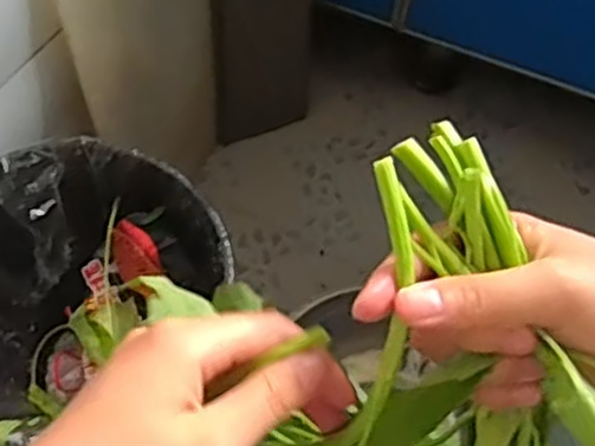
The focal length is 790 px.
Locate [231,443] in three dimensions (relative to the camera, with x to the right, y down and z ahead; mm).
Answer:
(-22, 72, 267)

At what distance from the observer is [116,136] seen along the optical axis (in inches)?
28.26

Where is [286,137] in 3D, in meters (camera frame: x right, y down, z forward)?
(-0.014, -0.109, 1.004)

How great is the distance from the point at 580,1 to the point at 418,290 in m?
1.027

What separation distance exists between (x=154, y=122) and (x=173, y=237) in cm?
21.8

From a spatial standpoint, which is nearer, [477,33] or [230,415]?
[230,415]

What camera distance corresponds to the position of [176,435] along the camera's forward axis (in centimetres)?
26.1

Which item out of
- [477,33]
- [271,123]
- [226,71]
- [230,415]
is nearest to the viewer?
[230,415]

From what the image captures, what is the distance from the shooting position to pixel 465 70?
1.078m

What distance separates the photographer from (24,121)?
649 mm

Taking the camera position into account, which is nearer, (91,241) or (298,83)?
(91,241)

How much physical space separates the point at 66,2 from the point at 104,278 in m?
0.227

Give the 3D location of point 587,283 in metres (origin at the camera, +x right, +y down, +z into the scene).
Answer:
(0.097, 0.019, 0.282)

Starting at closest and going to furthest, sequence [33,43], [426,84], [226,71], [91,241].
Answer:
[33,43] → [91,241] → [226,71] → [426,84]

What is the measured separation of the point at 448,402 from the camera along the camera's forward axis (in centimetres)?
30.3

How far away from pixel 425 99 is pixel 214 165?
11.26 inches

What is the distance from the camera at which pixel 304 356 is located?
29.8 cm

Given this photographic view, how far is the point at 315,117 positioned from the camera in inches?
40.51

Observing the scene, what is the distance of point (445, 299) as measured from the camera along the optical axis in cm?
28.2

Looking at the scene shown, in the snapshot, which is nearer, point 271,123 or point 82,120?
point 82,120

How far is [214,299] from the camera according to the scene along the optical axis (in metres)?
0.417

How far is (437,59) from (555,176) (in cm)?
22.5

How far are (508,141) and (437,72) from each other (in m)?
0.156
